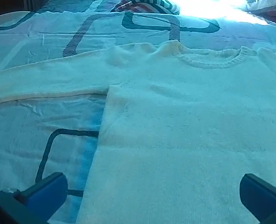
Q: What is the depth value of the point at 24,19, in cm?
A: 73.5
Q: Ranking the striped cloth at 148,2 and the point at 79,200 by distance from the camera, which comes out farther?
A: striped cloth at 148,2
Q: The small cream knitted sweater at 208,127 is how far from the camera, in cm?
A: 38.4
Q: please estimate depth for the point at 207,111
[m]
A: 0.409
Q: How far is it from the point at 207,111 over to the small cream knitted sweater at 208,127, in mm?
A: 35
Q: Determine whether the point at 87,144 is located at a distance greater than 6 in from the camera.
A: Yep
